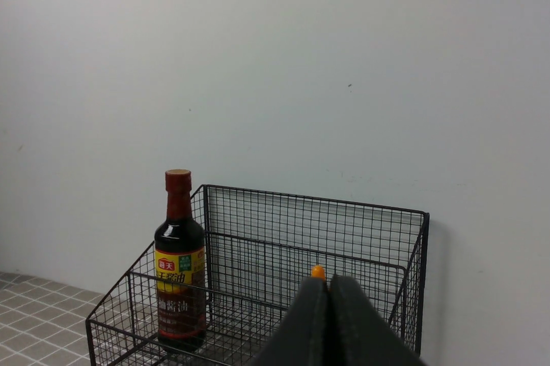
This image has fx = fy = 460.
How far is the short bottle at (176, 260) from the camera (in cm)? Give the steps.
Actual span ~ 6.8 cm
Endpoints: (154, 261), (204, 260)
Span in the image = sqrt((204 - 154)**2 + (261 - 260)**2) = 50 px
Depth = focal length * actual span / span in the image = 460 * 6.8 / 50 = 62.6 cm
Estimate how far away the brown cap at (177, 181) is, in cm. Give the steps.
Actual span ~ 3.3 cm
Endpoints: (165, 181), (190, 181)
Span in the image = 190 - 165 = 25 px
Depth = focal length * actual span / span in the image = 460 * 3.3 / 25 = 60.7 cm
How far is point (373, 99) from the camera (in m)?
0.61
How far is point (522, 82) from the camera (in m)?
0.54
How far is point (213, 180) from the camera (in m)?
0.74
